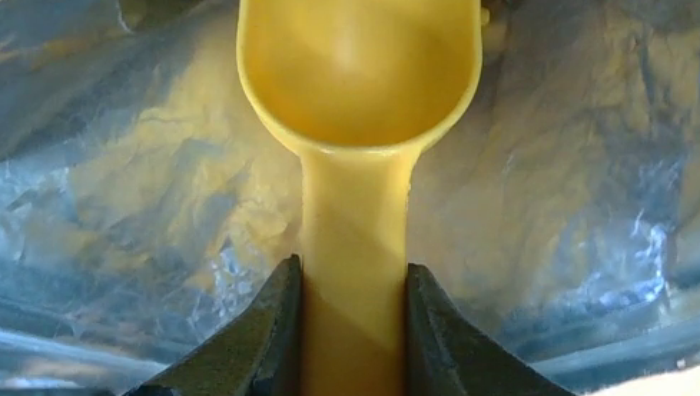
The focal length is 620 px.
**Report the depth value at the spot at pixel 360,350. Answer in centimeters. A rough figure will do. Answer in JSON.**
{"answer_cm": 12}

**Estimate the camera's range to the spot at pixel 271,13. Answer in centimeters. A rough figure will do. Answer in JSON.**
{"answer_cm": 15}

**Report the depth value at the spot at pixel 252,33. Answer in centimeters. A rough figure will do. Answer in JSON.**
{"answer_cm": 15}

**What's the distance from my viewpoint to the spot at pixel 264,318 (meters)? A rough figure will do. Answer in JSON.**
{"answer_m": 0.11}

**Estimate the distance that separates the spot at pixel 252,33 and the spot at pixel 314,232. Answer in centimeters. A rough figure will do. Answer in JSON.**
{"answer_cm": 5}

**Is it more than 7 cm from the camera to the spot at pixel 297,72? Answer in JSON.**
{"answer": true}

